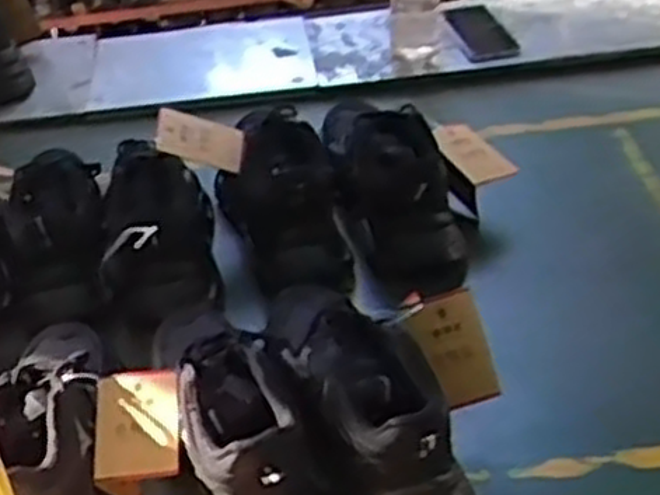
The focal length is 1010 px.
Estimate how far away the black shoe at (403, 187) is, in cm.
112.2
